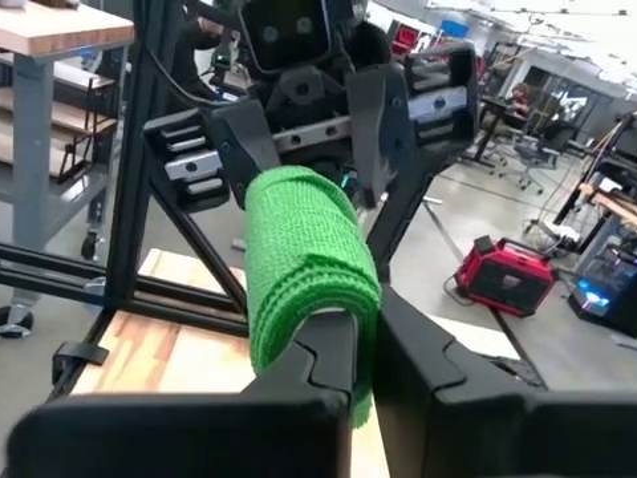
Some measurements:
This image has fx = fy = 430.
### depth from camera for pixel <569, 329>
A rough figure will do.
292 centimetres

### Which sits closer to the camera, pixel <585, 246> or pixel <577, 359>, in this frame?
pixel <577, 359>

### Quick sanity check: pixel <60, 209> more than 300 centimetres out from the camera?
no

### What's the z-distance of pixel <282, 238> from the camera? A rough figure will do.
10 centimetres

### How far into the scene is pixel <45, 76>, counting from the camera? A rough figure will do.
108 centimetres

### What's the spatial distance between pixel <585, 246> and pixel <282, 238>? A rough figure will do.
423 centimetres

